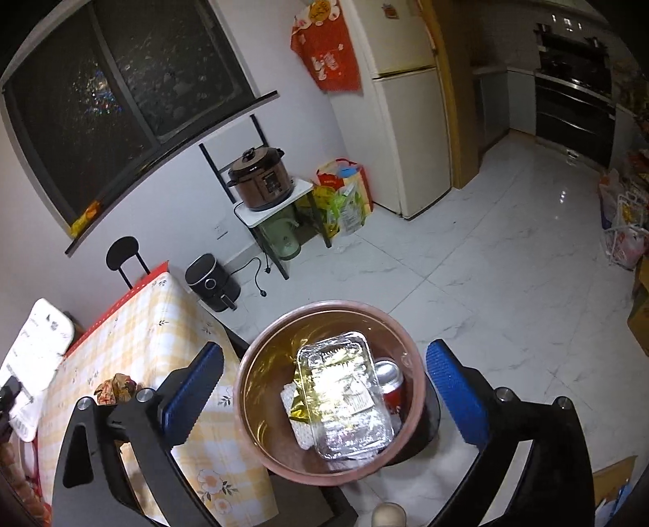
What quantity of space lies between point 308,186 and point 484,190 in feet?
4.00

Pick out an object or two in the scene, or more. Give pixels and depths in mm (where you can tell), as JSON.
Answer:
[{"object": "fridge", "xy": [406, 113], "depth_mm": 1041}, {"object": "rice cooker", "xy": [261, 178], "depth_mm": 1077}, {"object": "clear plastic tray", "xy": [345, 399]}, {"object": "black stool", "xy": [124, 256], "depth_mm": 936}, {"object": "round pinkish-brown bin", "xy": [414, 375], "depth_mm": 260}, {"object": "air fryer", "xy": [210, 283], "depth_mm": 1322}]

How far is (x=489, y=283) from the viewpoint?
1.01 meters

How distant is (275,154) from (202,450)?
1.16m

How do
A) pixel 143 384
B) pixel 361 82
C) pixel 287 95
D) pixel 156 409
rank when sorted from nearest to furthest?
pixel 156 409, pixel 143 384, pixel 361 82, pixel 287 95

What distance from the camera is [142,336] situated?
41.2 cm

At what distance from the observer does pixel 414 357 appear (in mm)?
275

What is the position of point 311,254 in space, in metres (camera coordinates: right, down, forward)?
(-0.083, -0.055, 1.552)

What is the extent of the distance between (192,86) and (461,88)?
1594 mm

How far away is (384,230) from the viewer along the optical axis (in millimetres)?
1486

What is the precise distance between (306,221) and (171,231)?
0.85m

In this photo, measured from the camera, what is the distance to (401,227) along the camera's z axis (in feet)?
4.78

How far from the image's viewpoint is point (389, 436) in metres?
0.28

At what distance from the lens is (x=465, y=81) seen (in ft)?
3.49

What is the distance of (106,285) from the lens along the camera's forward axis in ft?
3.75

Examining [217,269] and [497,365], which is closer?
[497,365]

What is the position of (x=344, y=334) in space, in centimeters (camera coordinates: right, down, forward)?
(3.2, 11.0, 38.1)

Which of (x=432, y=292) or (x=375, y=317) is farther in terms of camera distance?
(x=432, y=292)
